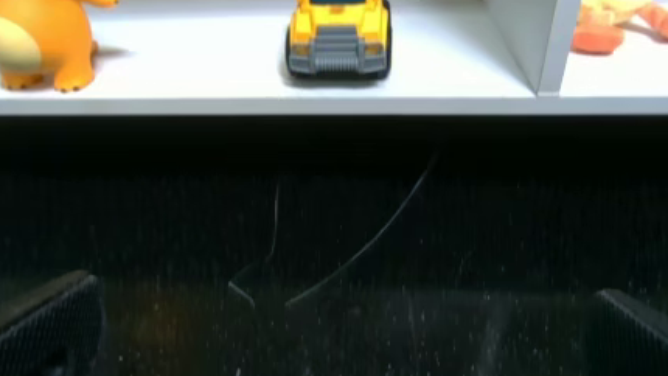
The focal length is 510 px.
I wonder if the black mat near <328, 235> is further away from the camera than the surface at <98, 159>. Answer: No.
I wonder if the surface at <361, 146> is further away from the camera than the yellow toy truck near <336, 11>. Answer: Yes.
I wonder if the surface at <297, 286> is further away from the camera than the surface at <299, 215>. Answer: No.
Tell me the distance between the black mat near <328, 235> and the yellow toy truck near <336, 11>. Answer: 14.2 cm.
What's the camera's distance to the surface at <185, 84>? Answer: 30.9 cm.
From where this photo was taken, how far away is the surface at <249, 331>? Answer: 27.5 cm.
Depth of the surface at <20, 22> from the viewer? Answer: 27.2 cm.
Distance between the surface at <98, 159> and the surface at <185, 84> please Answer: 15.5 cm.
